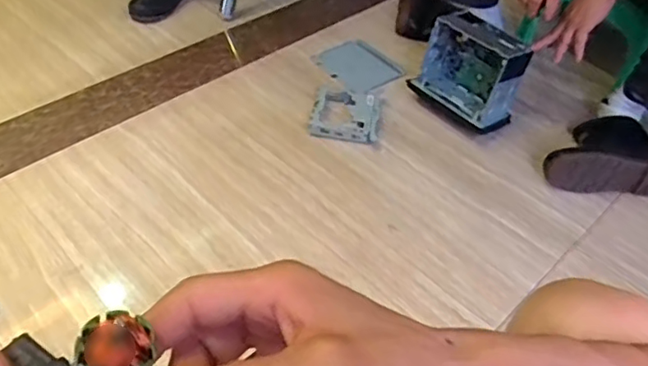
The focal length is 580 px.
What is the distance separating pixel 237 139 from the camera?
3.629 feet

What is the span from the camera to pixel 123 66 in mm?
1257

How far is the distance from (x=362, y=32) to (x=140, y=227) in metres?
0.692

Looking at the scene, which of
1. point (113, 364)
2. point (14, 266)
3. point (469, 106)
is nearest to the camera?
point (113, 364)

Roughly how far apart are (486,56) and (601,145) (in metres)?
0.267

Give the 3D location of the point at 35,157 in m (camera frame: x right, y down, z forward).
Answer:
(-0.535, -0.047, 1.073)

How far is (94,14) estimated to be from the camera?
1.367 meters

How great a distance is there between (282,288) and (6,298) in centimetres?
77.4

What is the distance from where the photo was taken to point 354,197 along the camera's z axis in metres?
1.018

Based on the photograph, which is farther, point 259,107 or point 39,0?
point 39,0

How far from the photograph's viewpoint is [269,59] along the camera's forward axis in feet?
4.212

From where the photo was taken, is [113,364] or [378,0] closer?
[113,364]

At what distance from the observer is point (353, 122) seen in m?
1.132

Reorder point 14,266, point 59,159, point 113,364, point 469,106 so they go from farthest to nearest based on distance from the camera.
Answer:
point 469,106
point 59,159
point 14,266
point 113,364

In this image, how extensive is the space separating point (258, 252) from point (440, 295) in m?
0.299

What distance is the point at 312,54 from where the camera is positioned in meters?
1.315

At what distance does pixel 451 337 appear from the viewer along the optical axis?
0.246 m

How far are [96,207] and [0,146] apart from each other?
0.254 meters

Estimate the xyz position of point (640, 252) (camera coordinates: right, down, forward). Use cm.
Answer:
(52.8, 11.5, 96.8)

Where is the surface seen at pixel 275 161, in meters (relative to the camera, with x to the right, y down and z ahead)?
(-0.090, -0.040, 1.073)

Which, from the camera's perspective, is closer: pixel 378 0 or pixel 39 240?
pixel 39 240

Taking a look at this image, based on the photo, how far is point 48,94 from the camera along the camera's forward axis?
1174mm

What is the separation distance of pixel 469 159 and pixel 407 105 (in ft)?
0.569
